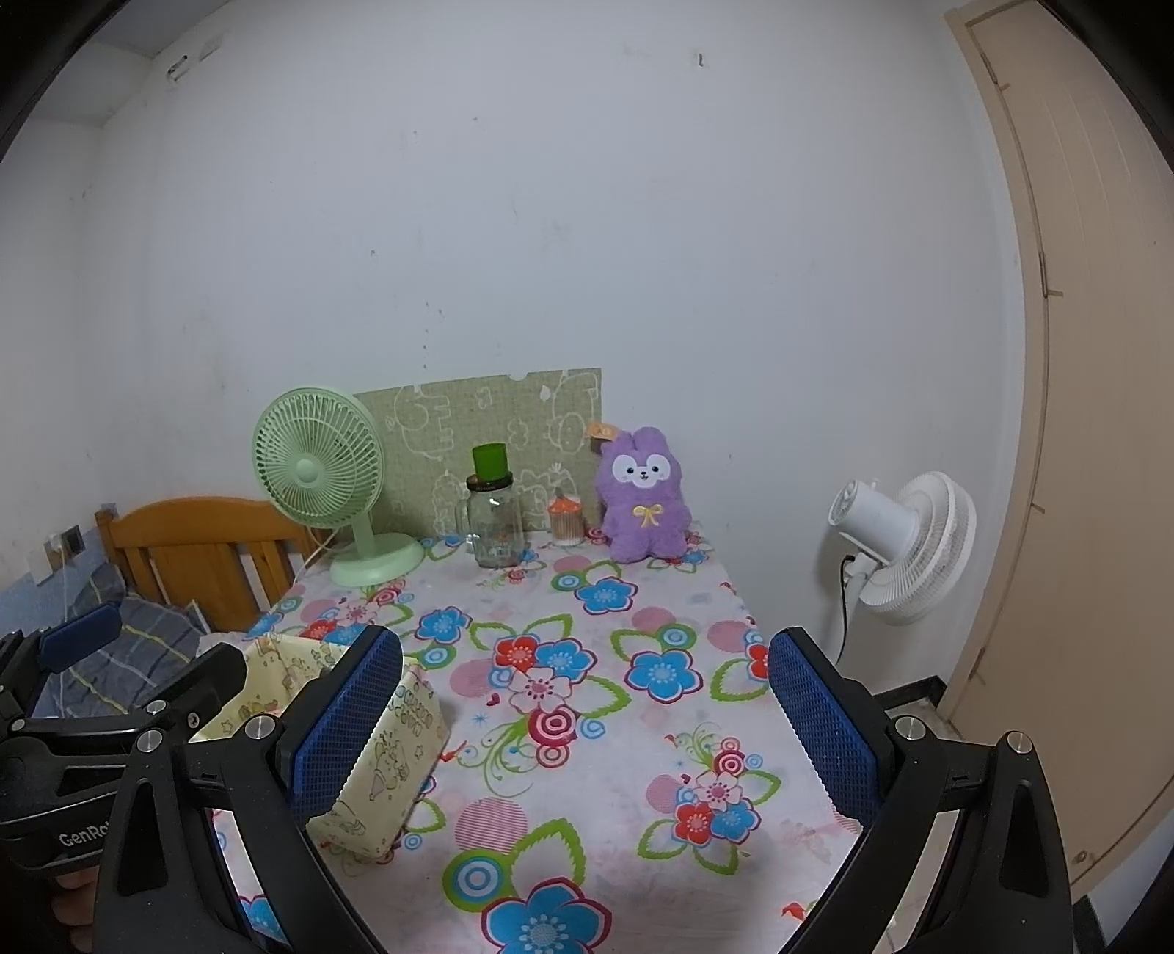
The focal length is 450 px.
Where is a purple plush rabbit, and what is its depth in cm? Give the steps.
Pixel: (637, 481)
Edge pixels: (603, 502), (680, 489)
Size in pixels = √((680 - 603)² + (502 - 489)²) = 78 px
Actual size ≈ 12.4 cm
Depth = focal length · actual size / size in pixels = 450 · 12.4 / 78 = 71.5 cm
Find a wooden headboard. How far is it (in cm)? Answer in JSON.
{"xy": [202, 571], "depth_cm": 82.6}
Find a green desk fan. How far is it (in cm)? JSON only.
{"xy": [320, 465], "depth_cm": 54.5}
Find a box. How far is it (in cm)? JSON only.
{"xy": [376, 800], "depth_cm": 24.6}
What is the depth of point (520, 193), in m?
0.625
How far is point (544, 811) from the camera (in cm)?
29.9
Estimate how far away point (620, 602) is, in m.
0.586
